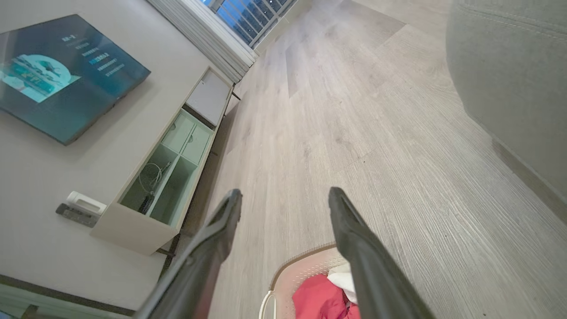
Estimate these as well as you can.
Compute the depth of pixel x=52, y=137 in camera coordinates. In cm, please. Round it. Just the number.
123

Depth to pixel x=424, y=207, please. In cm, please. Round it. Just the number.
54

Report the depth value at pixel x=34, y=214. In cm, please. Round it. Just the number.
107

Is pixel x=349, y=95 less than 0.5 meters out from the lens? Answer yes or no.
No.

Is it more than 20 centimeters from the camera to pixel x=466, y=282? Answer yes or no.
Yes.

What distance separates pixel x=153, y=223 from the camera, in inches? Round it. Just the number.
45

